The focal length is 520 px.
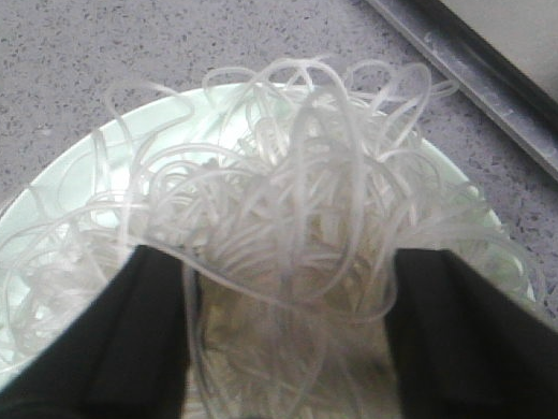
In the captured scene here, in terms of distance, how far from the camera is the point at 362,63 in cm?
20.7

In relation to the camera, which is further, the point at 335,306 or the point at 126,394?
the point at 335,306

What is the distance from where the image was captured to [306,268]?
0.120 m

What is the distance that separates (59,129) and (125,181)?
0.052 m

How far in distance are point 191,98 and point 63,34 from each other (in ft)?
0.307

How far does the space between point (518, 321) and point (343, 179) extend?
0.054 meters

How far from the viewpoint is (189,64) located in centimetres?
22.6

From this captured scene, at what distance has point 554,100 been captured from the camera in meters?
0.152

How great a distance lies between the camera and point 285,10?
0.228m

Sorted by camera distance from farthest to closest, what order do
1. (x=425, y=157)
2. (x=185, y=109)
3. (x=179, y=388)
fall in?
(x=185, y=109)
(x=425, y=157)
(x=179, y=388)

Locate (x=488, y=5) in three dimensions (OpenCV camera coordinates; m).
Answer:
(0.069, -0.067, 0.168)

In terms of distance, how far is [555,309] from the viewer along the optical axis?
6.49 inches

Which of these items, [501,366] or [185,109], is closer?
[501,366]

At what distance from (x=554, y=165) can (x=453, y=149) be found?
1.42 inches

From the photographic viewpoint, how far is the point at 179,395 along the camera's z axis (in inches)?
4.06

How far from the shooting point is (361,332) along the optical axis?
0.381 feet

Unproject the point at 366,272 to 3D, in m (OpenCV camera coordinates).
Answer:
(0.020, 0.014, 0.120)

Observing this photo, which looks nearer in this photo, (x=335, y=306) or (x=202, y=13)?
(x=335, y=306)

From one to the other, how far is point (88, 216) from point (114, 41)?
10.6 centimetres

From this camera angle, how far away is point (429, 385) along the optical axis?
0.276 feet

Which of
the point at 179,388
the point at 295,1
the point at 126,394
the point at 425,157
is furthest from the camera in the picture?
the point at 295,1

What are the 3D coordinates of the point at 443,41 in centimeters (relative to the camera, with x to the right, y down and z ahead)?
(5.9, -6.0, 18.2)

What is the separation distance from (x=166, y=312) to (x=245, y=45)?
0.516ft
